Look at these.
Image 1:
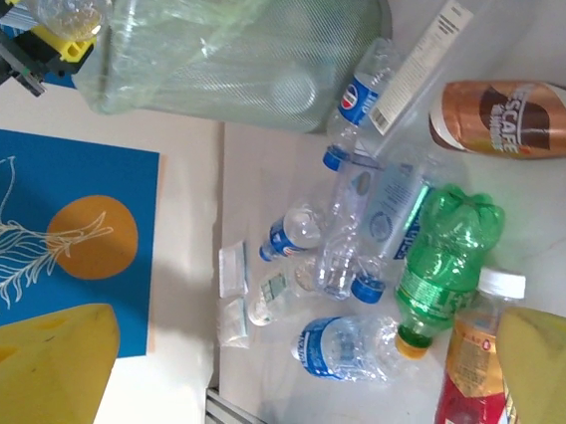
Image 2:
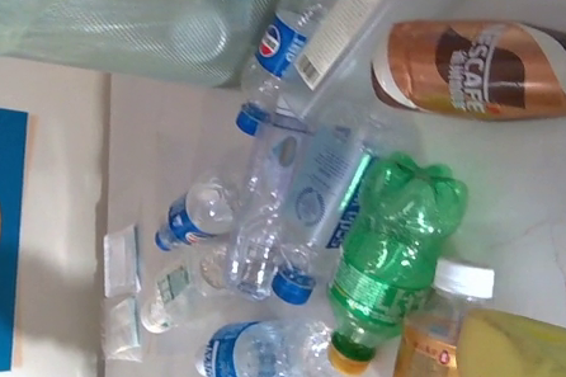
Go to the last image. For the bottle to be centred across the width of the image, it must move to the left.
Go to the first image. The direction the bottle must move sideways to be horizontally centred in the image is left.
